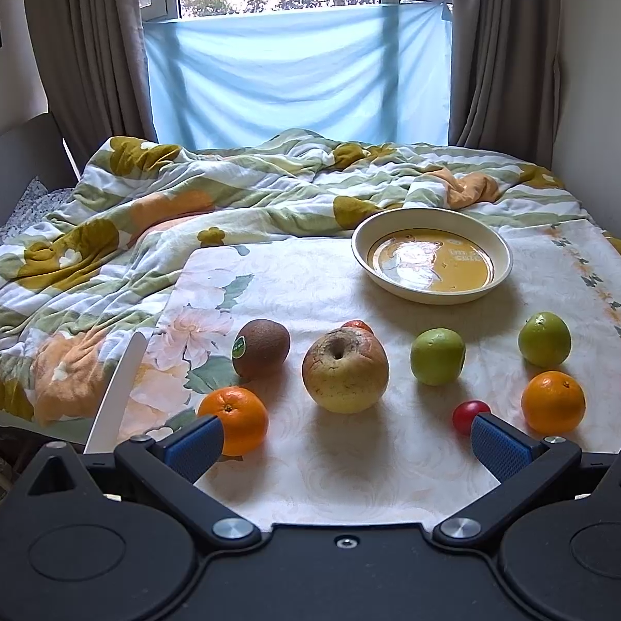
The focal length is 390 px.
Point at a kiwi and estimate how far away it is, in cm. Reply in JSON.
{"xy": [262, 342], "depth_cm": 33.4}
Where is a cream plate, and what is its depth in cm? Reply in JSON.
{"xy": [428, 256], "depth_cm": 47.7}
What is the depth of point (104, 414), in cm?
28.0
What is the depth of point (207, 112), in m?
1.392
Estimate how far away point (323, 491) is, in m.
0.272
